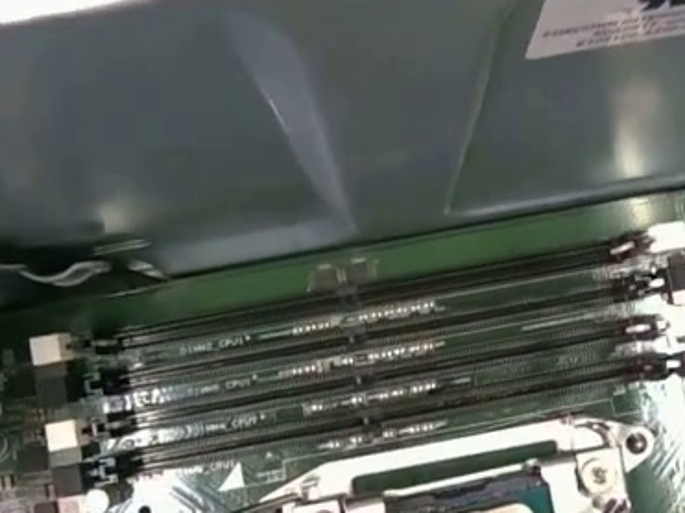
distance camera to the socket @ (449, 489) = 7.0 inches
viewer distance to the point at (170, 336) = 7.4 inches
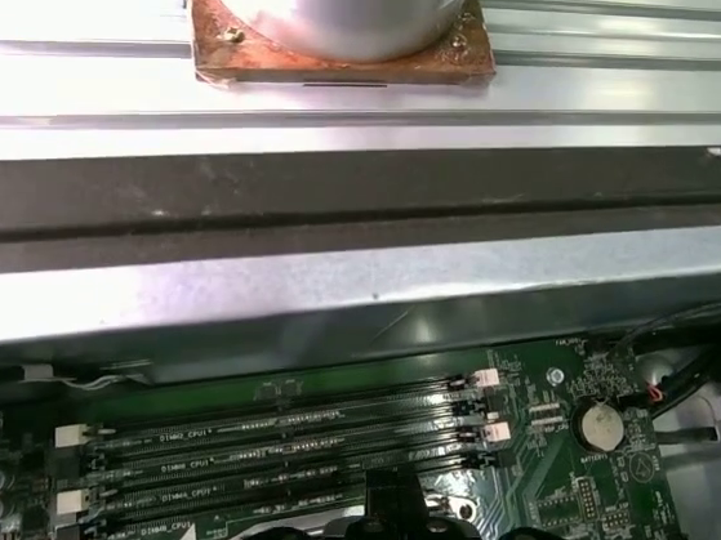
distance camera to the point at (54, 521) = 6.1 inches
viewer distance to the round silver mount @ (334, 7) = 9.3 inches
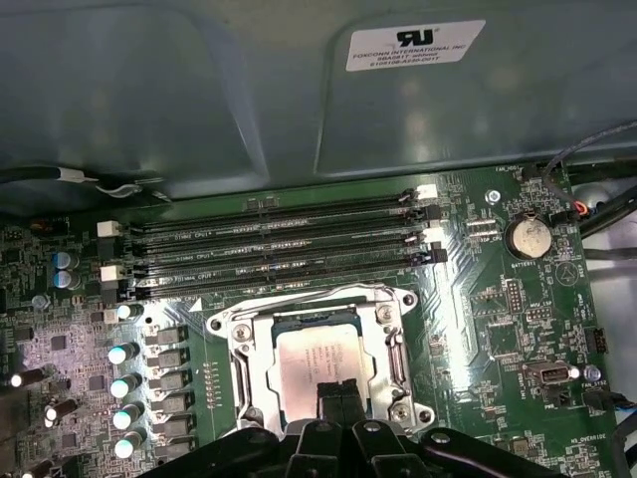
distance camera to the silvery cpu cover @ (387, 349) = 7.3 inches
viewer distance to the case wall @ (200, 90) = 4.1 inches
